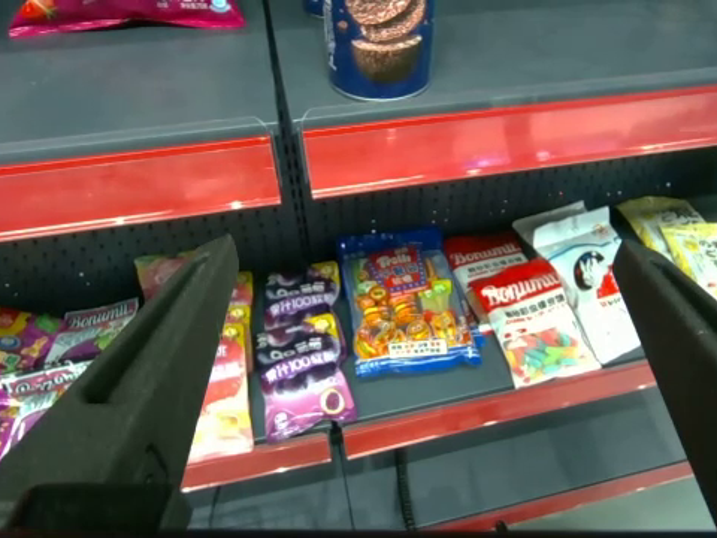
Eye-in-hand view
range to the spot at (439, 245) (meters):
0.760
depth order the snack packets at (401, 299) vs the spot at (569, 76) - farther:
snack packets at (401, 299)
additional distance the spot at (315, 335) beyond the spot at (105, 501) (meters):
0.616
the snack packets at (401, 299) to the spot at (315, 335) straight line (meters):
0.128
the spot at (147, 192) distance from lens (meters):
0.285
